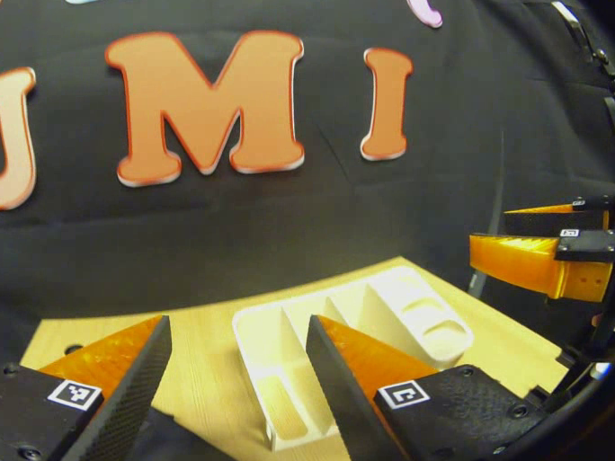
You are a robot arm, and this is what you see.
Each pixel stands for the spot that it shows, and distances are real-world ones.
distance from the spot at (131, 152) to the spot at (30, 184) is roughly ten inches
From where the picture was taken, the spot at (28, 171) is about fourteen inches away.
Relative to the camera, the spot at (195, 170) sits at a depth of twenty inches.
